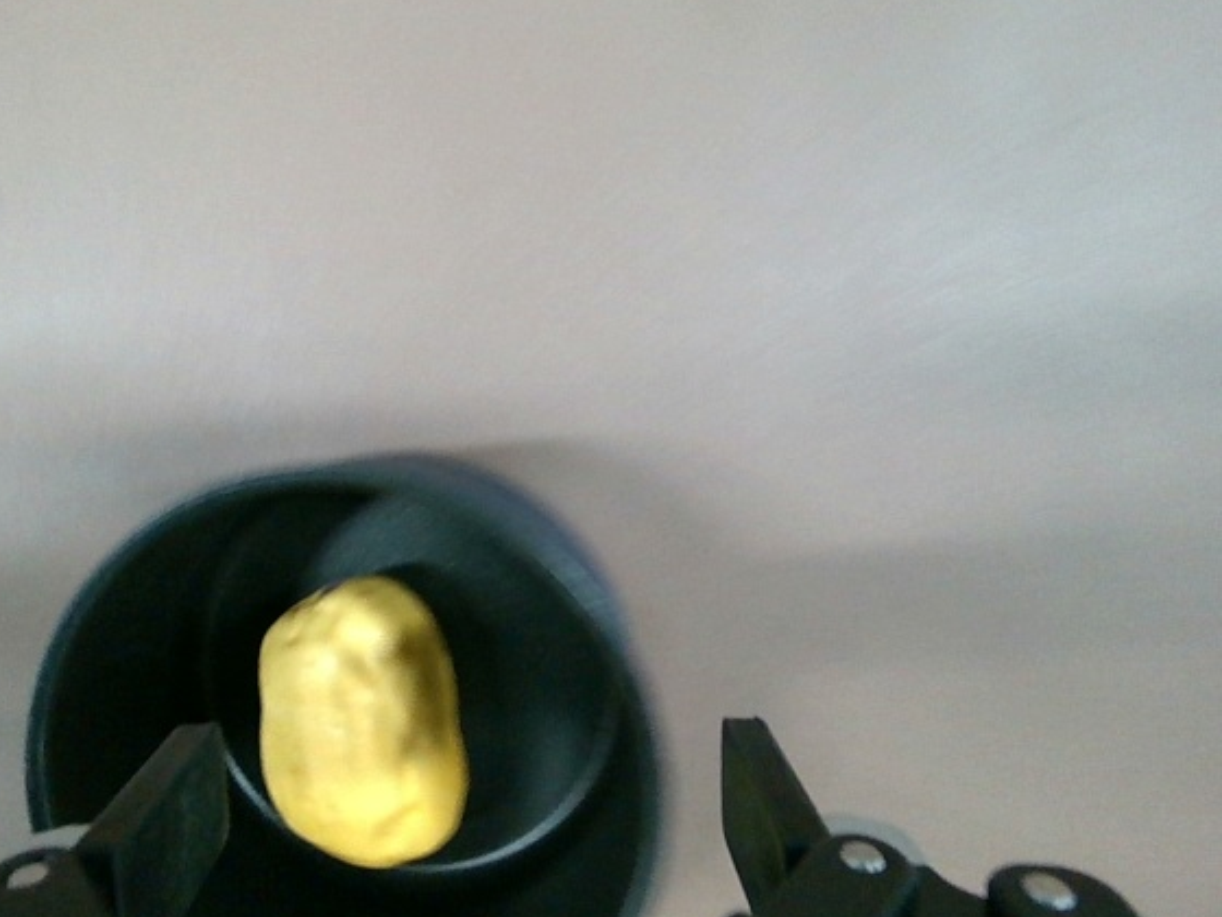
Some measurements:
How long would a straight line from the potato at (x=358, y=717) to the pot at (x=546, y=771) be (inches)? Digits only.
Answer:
3.1
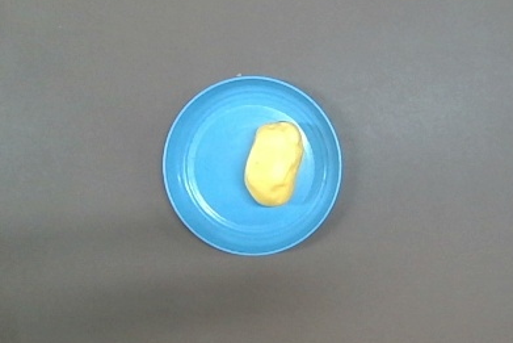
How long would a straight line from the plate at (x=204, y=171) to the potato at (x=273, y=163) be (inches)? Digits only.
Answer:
3.4
